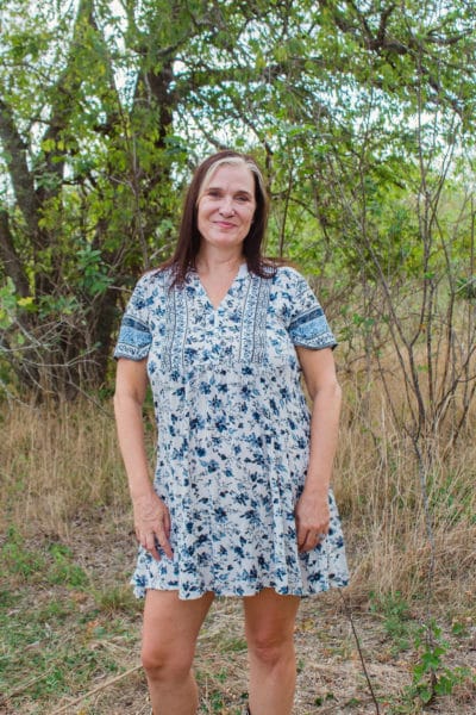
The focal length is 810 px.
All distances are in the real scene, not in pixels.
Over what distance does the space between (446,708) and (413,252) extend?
307cm

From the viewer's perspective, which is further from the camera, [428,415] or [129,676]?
[428,415]

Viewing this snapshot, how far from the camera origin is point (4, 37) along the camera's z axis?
18.6 ft

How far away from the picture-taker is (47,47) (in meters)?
5.45

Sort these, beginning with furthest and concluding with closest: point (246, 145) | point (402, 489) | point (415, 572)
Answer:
point (246, 145) > point (402, 489) > point (415, 572)

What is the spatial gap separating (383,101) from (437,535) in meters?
2.56

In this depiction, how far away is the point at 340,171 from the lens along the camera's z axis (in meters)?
4.91

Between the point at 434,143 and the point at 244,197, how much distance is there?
234 centimetres

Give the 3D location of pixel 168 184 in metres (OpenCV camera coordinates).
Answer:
(-0.50, -1.25, 5.85)

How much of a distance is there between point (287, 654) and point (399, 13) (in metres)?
3.82

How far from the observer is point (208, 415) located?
211 cm

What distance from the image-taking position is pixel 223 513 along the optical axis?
83.7 inches

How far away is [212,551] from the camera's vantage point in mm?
2135

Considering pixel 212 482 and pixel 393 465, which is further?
pixel 393 465

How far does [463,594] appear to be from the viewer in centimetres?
357

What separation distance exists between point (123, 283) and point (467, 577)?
3.64 m

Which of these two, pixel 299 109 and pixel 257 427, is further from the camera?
pixel 299 109

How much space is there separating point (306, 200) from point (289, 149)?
0.63 metres

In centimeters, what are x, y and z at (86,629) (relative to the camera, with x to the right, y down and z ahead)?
(-66, 118, 352)

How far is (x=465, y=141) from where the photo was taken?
15.2 feet

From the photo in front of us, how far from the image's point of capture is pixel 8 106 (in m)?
5.90

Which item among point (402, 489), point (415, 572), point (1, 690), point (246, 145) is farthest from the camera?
point (246, 145)

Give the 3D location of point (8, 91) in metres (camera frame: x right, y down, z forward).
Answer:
(-1.64, -1.90, 5.80)
